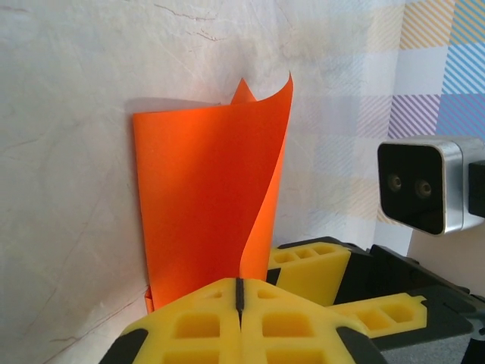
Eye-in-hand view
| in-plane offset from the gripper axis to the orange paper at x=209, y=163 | Left 1.1 cm, up 3.3 cm. |
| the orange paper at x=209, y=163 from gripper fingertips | 4.5 cm. |
